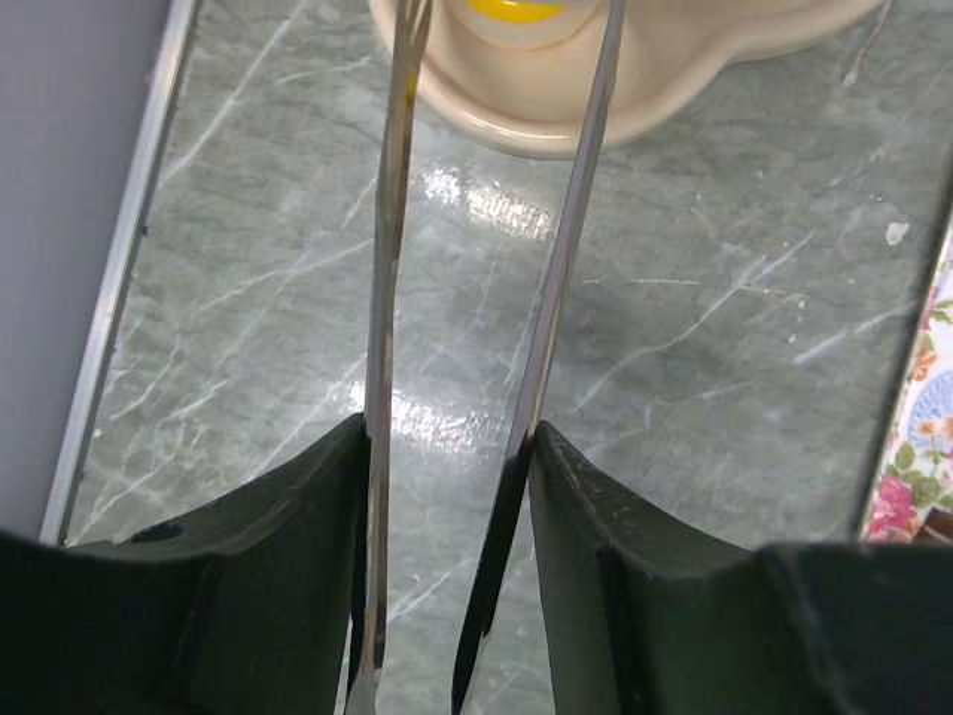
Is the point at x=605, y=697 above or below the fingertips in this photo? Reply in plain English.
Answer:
The point at x=605, y=697 appears below the fingertips in the photo.
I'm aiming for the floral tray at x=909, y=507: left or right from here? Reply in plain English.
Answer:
It's right for the floral tray.
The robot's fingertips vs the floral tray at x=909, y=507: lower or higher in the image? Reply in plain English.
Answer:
The robot's fingertips are higher in the image.
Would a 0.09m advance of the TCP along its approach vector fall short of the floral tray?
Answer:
No.
